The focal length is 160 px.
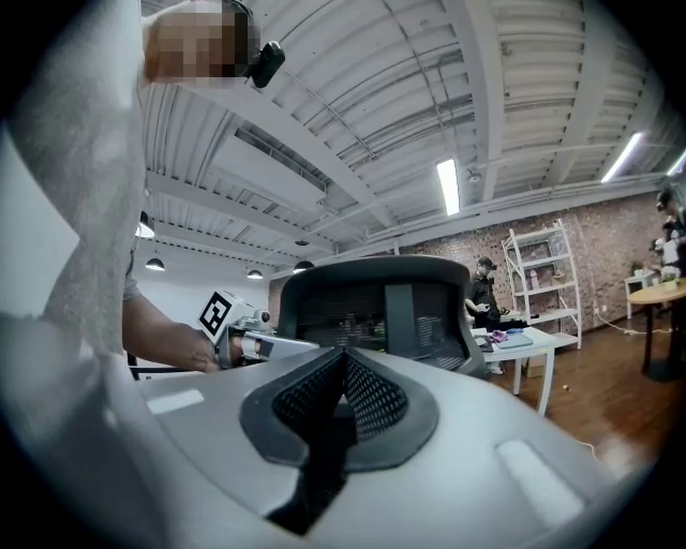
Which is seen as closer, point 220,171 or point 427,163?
point 220,171

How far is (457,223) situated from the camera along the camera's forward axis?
2865 mm

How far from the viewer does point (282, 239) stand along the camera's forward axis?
4.36m

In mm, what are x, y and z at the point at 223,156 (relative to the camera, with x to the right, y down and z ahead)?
(-1331, -1248, 1321)

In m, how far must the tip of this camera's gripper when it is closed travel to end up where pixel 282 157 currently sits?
2.20

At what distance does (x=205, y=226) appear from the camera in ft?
10.44

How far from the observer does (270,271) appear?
5.93 m

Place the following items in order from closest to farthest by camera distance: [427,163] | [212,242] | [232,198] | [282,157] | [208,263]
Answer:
1. [282,157]
2. [427,163]
3. [232,198]
4. [212,242]
5. [208,263]

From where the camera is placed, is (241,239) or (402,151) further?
(241,239)

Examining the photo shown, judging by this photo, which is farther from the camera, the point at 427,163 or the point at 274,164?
the point at 427,163

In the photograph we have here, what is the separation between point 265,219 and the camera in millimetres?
3036

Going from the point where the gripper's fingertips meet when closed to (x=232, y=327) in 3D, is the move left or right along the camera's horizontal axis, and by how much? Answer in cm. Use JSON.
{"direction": "left", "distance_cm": 14.4}

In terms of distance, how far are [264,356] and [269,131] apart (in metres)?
1.83

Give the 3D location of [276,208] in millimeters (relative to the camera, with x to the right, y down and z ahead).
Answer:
(-1341, -1191, 2948)

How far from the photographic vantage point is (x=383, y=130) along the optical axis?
151.5 cm

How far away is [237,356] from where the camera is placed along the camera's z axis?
7.11 inches

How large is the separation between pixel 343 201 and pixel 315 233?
1.49m

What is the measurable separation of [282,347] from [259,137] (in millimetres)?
2279

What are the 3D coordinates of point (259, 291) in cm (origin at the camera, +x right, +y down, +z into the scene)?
(-317.5, 84.4, 567.8)

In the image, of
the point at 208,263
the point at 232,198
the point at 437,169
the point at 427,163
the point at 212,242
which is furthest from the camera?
the point at 208,263

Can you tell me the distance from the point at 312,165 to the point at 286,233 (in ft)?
5.90

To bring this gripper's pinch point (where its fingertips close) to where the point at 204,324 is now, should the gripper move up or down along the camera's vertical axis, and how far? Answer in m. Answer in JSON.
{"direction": "down", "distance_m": 0.029}

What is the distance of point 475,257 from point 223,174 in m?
4.23

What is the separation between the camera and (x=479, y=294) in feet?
5.43

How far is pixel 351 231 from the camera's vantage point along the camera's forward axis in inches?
139.37

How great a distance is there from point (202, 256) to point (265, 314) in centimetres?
585.6

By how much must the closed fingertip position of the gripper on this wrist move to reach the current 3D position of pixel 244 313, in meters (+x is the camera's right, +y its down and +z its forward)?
(-0.142, 0.014, 0.110)
